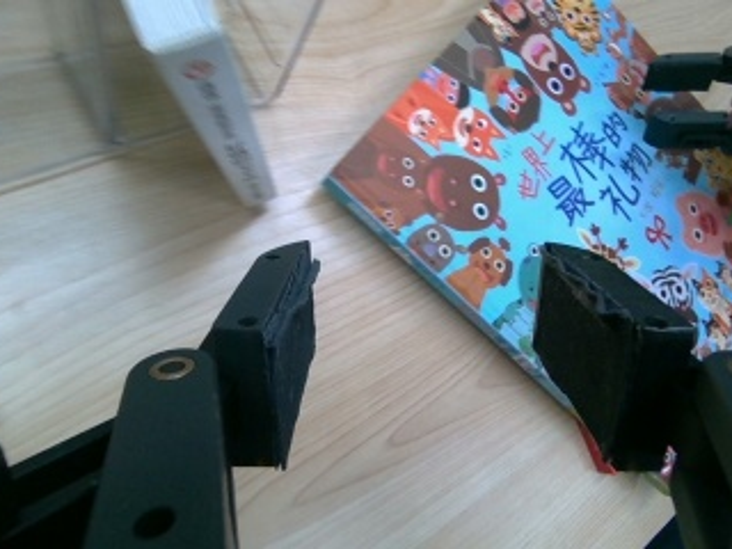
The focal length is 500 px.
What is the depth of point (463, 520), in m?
0.235
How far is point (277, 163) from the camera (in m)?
0.241
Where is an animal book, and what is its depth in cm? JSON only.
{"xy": [504, 163], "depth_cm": 27.2}
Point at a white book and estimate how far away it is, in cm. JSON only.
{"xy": [184, 40], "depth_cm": 10.0}
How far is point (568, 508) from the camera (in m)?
0.262
